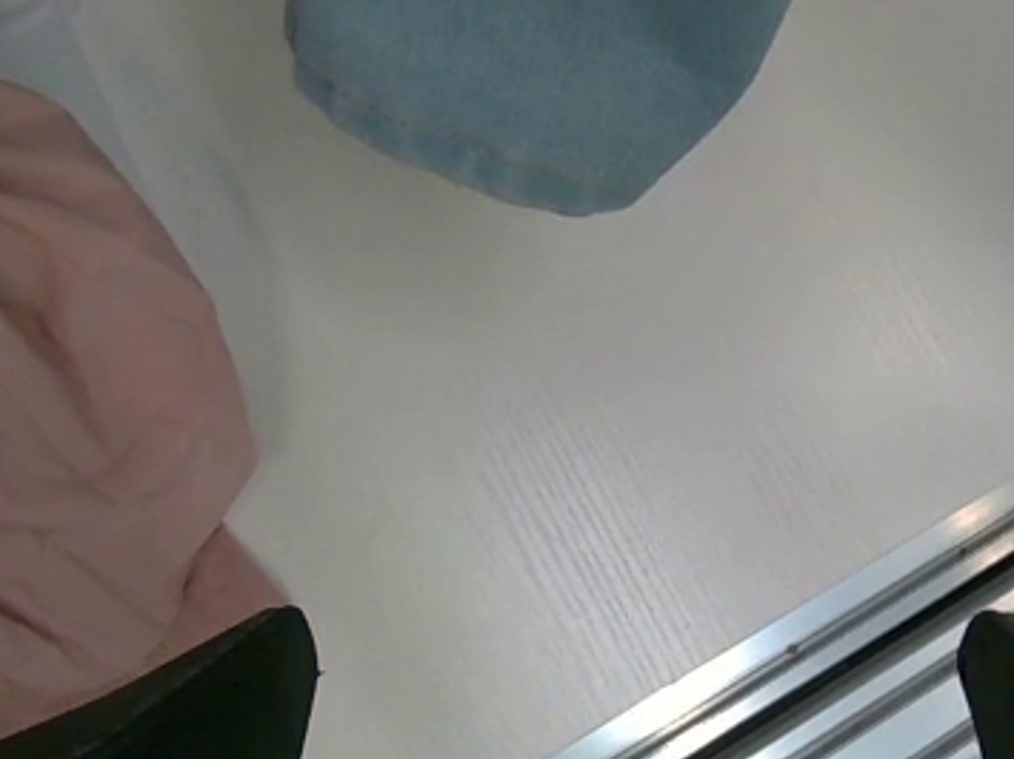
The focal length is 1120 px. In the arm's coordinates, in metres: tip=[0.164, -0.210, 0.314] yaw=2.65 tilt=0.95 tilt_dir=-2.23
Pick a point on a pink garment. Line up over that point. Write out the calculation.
Pink garment: at (1, 437)
Spot straight below the gripper: (471, 586)
Offset right in the picture ≈ -0.139 m
Offset up in the picture ≈ 0.041 m
Picture right, in the arm's axes = (cos(yaw), sin(yaw)) = (cos(2.65), sin(2.65)) = (-0.882, 0.472)
Picture up, in the arm's axes = (-sin(yaw), cos(yaw)) = (-0.472, -0.882)
Move = offset right * picture right + offset up * picture up = -0.139 * (-0.882, 0.472) + 0.041 * (-0.472, -0.882) = (0.103, -0.102) m
New position = tip + move = (0.164, -0.210) + (0.103, -0.102) = (0.267, -0.312) m
Distance to move = sqrt(0.103^2 + (-0.102)^2) = 0.145 m
Lined up before the move (within 0.02 m)? 0.145 >= 0.02, so no
